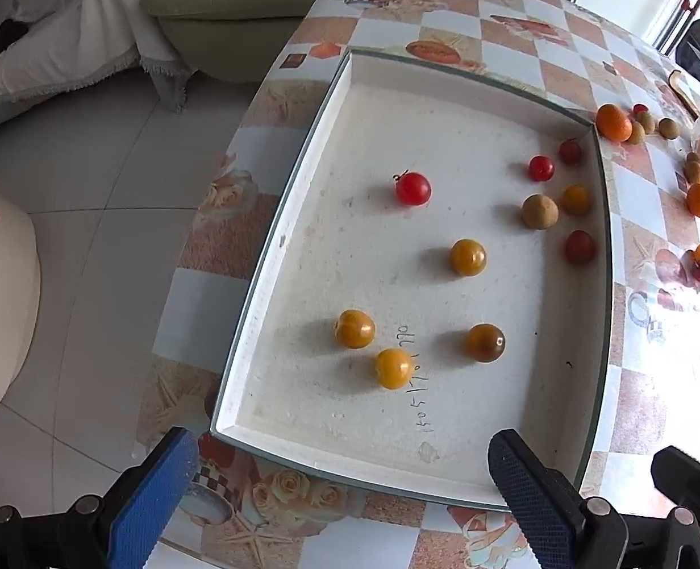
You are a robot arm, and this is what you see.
The range from the camera to the white tray at x=339, y=112 is 25.5 cm.
Relative to the point at x=293, y=322, the point at x=354, y=166 is further back by 3.2 cm.
The Euclidean distance from the point at x=293, y=322 to the white tray at x=339, y=112 measures 16.9 cm.
Along the depth axis, the point at x=204, y=145 lies beyond the point at x=204, y=59 by 16.7 cm.
From the camera's viewpoint, the closer of the point at x=361, y=204 and the point at x=124, y=277 is the point at x=361, y=204.
